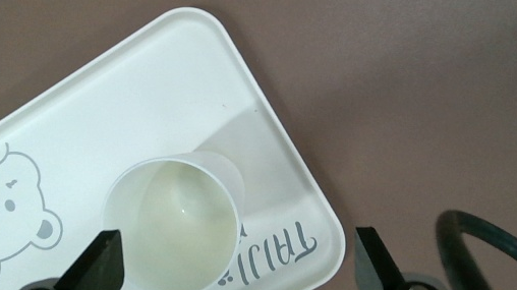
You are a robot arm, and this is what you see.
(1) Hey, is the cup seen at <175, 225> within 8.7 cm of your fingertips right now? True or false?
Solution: false
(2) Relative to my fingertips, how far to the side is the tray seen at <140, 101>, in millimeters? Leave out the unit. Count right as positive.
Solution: -80
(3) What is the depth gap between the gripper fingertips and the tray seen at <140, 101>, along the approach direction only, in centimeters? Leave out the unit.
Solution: 13.7
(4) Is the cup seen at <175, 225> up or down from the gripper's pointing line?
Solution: down
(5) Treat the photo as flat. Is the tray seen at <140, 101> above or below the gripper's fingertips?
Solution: above
